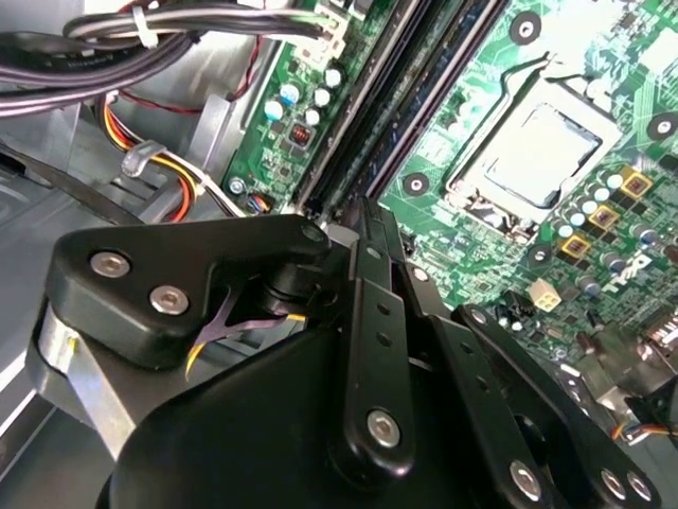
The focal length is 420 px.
Q1. Let me know whether the processor socket exceeds 1.1 in in width.
(1) Yes
(2) No
A1. (1)

Q2. How far back from the lens is the processor socket?
(1) 7.0 in
(2) 4.3 in
A2. (1)

